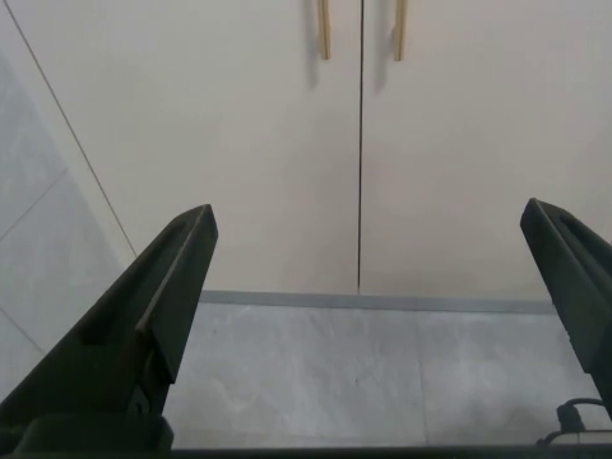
Prompt: depth from camera for the double cabinet doors near (361, 140)
Answer in centimetres.
Response: 53.7 cm

Prompt: How far is the spot at (420, 346) from where the picture was taken? Answer in centimetres.
Response: 77.8 cm

Prompt: If I'm looking through this camera, how far away is the spot at (227, 342)? Answer in centimetres.
Response: 81.2 cm

Prompt: Check whether the distance from the camera to the spot at (407, 23) is below 30 cm. Reply YES or NO.
Response: NO

Prompt: Which is the closer of the two, the spot at (476, 112) or the spot at (450, 263)?
Response: the spot at (476, 112)

Prompt: How far is the spot at (199, 372) from where the picture was taken? Answer in centimetres.
Response: 76.9 cm

Prompt: What distance is the spot at (292, 319) from the camera at? Answer in centimetres.
Response: 84.1 cm

